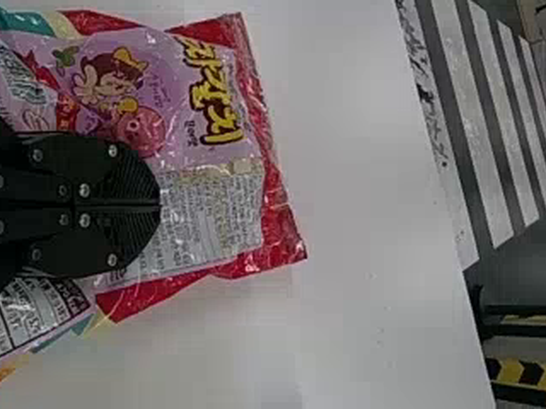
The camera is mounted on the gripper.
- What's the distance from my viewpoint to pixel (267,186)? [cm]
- about 24 centimetres
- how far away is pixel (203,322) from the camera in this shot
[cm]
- about 24 centimetres
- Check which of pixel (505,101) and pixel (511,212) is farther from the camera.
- pixel (505,101)
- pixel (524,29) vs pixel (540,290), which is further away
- pixel (524,29)
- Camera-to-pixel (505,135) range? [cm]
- about 352 centimetres
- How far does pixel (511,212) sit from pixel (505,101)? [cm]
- about 130 centimetres
